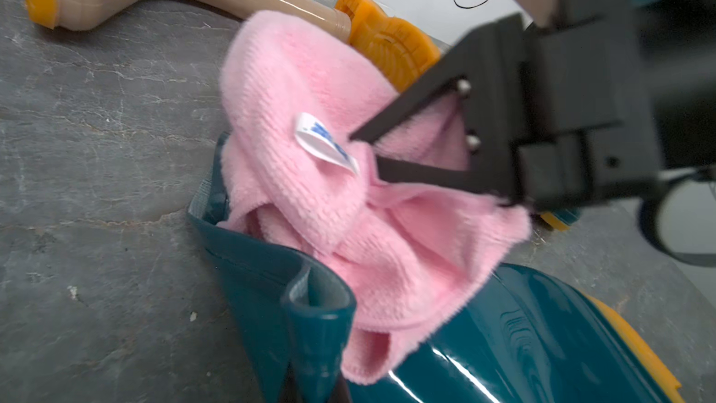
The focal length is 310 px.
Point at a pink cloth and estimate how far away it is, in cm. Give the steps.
Position in the image: (415, 274)
Edge pixels: (221, 88), (455, 313)
Size in pixels = sqrt((455 - 221)^2 + (313 - 88)^2) = 325 px
Real size: about 13.6 cm
Depth = focal length * real size / size in pixels = 310 * 13.6 / 325 = 13.0 cm
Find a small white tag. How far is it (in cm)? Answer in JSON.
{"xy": [312, 135], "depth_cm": 12.7}
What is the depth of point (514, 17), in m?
0.109
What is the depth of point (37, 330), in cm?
11.9
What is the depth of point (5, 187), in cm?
14.4
